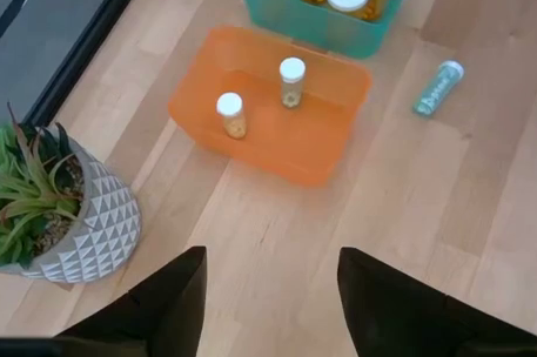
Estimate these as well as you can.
What horizontal-and-vertical displacement aligns the gripper with the teal bin near (347, 35)? Tell me briefly. 11.5 cm right and 8.9 cm up, then it's aligned.
How far in front of the tool tip does the white cap near (293, 67) sit along the gripper's pointing direction, ignoring sideways offset? Tell me briefly. Roughly 32.8 cm.
Is the robot's tool lined up with the white cap near (293, 67), allowing 5 cm of error? Return a boolean. false
does the tool need to go right to center on the orange bin near (293, 143)
Return a boolean. true
how far from the potted plant near (39, 210) are the gripper tips right now
Tell me briefly. My estimate: 24.7 cm.
Please estimate how far the teal bin near (347, 35) lies ahead of the gripper tips along its pointing axis. Tell me briefly. Around 37.9 cm to go.
